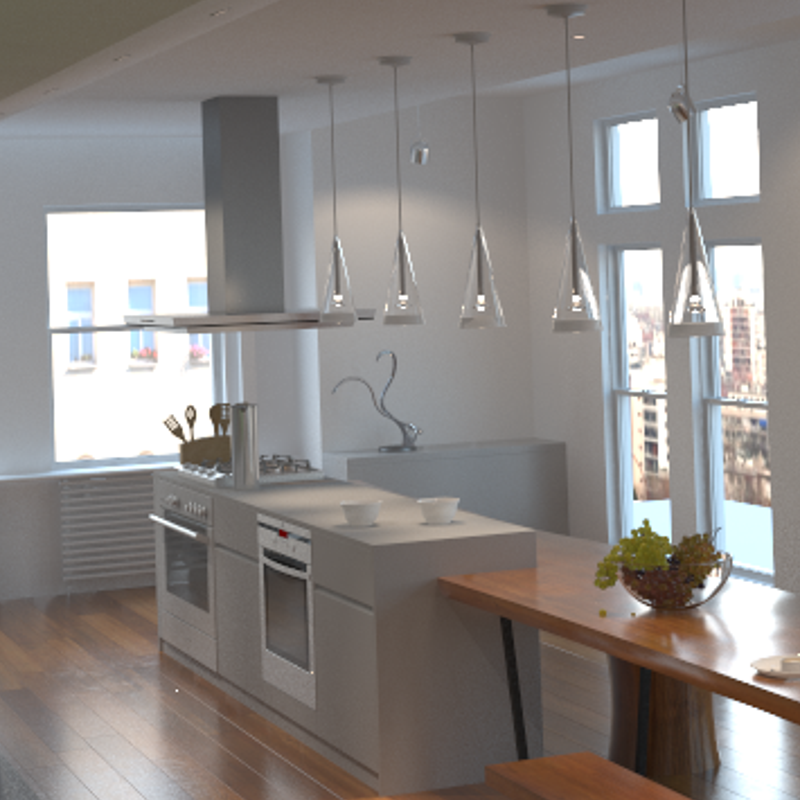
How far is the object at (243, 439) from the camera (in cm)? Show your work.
Edges: (242, 402), (245, 489)
Actual span ≈ 36.7 cm
Span in pixels = √((245 − 242)² + (489 − 402)²) = 87 px
Focal length ≈ 2000 px
Distance from the camera = focal length × actual span / span in pixels = 2000 × 36.7 / 87 = 843.7 cm
